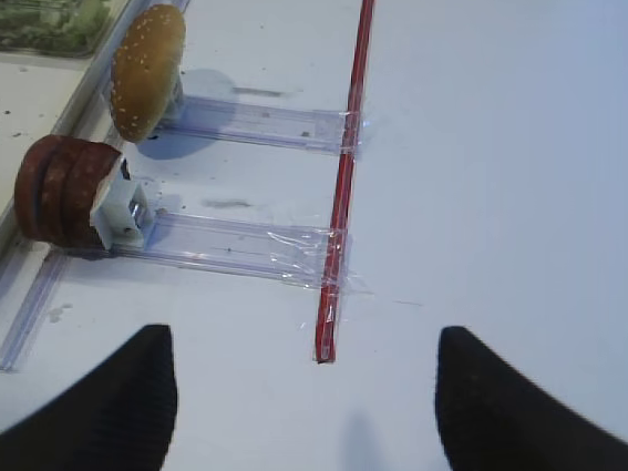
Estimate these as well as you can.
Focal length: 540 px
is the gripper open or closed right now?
the gripper is open.
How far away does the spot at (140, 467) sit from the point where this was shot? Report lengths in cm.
10 centimeters.
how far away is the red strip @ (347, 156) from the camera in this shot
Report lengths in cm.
38 centimeters.
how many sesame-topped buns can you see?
just one
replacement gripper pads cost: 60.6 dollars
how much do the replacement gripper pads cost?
they cost 60.6 dollars.
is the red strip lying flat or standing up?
lying flat
